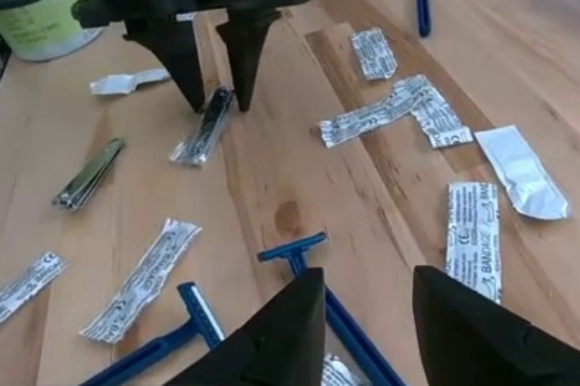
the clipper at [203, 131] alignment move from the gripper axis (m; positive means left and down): 0.110, 0.026
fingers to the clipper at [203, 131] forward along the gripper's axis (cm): 27.5
